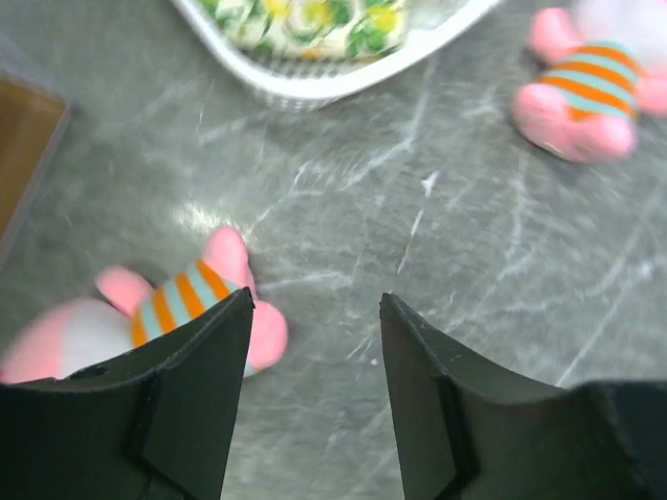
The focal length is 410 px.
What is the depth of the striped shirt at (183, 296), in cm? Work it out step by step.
Real size: about 6.4 cm
Opposite edges: (130, 333), (218, 274)
Apparent size = sqrt((218 - 130)^2 + (333 - 274)^2) = 106 px
Depth = focal length * real size / apparent size = 410 * 6.4 / 106 = 24.8 cm
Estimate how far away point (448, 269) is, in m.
0.36
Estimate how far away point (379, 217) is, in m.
0.35
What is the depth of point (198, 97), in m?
0.33
